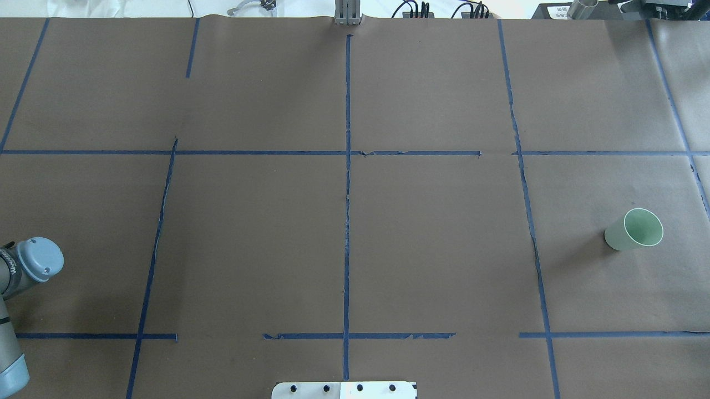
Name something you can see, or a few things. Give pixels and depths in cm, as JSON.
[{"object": "aluminium frame post", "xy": [346, 12], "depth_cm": 99.1}, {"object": "green cup", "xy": [640, 226], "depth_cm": 79.7}, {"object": "white pedestal column", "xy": [314, 389], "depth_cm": 70.8}, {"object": "silver metal cup", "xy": [579, 9], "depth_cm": 107.4}]
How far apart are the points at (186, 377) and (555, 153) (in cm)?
91.1
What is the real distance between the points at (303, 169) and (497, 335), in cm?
53.3
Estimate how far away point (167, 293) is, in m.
0.78
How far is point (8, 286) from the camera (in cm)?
61.6
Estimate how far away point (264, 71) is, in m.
0.98
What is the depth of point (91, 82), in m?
0.96
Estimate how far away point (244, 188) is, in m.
0.86
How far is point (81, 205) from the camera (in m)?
0.85
